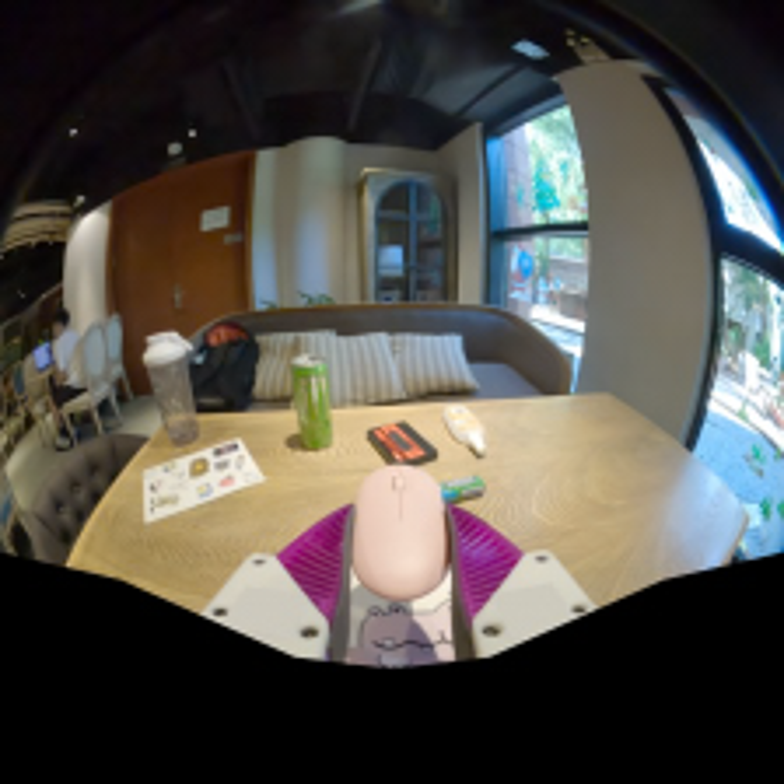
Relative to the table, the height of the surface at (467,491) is 1.6 centimeters.
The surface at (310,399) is 9.3 centimeters above the table.
